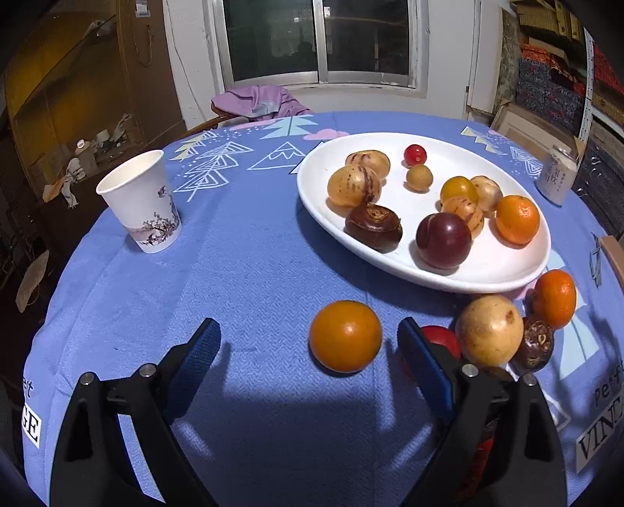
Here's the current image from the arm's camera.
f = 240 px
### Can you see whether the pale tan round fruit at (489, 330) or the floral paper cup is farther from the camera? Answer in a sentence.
Out of the pale tan round fruit at (489, 330) and the floral paper cup, the one further from the camera is the floral paper cup.

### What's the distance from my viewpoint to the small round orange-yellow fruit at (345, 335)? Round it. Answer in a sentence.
In camera coordinates, the small round orange-yellow fruit at (345, 335) has a depth of 11 centimeters.

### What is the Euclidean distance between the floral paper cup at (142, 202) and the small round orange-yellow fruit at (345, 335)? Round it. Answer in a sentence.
The Euclidean distance from the floral paper cup to the small round orange-yellow fruit at (345, 335) measures 19 centimeters.

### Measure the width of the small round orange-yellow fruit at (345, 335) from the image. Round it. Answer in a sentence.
A grasp on the small round orange-yellow fruit at (345, 335) requires a jaw opening of about 4 centimeters.

